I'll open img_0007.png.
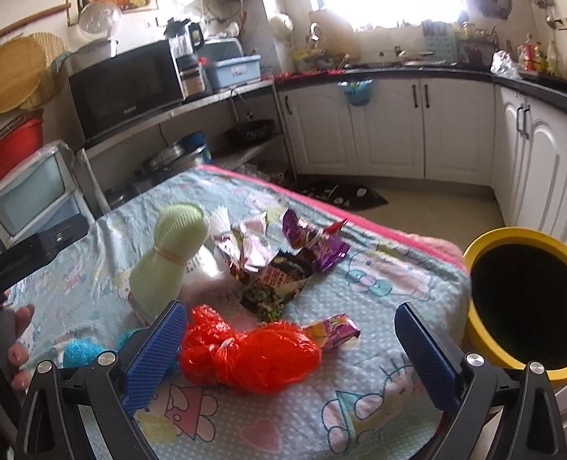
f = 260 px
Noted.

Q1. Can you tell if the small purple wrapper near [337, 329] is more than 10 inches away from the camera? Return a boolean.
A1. false

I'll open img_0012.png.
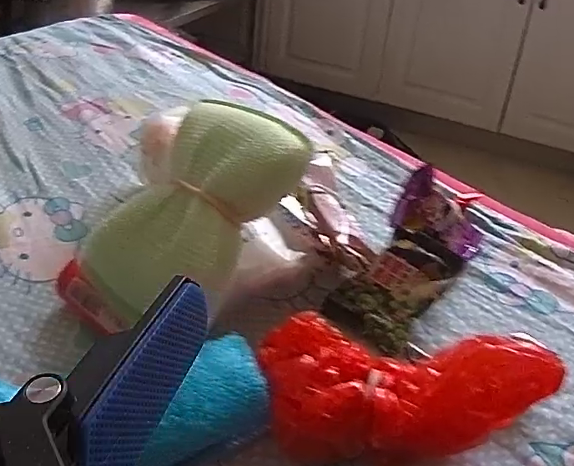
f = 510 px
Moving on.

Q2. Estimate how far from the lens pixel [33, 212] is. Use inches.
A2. About 13.8 inches from the camera.

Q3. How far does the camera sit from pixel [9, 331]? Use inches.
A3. Somewhere near 10.6 inches.

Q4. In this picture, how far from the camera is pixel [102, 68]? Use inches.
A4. Pixel [102, 68] sits about 21.3 inches away.

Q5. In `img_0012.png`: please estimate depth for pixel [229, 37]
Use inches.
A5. 63.0 inches.

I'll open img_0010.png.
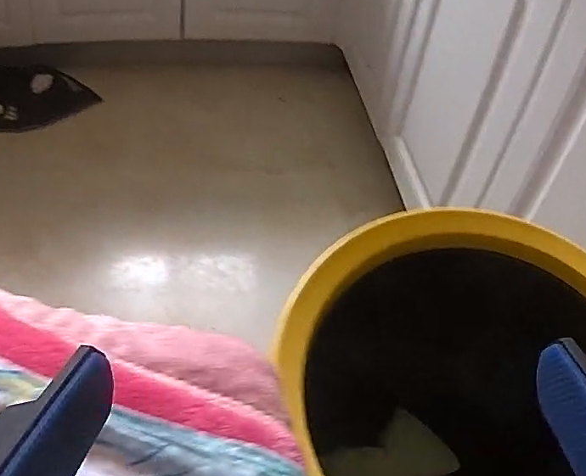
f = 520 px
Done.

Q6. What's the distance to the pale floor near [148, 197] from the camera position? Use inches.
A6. I'd say 41.0 inches.

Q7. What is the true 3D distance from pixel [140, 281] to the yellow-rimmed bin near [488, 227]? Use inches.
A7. My estimate is 27.5 inches.

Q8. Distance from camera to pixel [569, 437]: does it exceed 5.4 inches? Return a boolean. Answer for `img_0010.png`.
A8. false

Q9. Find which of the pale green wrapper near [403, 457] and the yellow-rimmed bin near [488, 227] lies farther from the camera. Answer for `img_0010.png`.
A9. The pale green wrapper is farther.

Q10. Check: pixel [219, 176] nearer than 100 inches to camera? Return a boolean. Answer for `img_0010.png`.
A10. true

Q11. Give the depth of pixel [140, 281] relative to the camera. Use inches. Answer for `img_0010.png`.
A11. Pixel [140, 281] sits about 35.7 inches away.

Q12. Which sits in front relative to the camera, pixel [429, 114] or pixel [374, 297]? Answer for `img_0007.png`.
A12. Going with pixel [374, 297].

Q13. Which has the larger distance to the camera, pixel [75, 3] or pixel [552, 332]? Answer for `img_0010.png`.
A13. It would be pixel [75, 3].

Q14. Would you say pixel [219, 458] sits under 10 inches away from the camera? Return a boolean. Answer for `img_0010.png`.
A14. true

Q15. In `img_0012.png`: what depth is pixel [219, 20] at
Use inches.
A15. It's about 61.9 inches away.

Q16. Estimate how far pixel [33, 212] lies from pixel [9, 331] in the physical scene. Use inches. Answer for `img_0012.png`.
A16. roughly 4.3 inches

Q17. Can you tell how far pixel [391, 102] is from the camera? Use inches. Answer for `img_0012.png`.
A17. The camera is 62.5 inches from pixel [391, 102].

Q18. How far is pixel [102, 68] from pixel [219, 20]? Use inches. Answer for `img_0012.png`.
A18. About 45.2 inches.

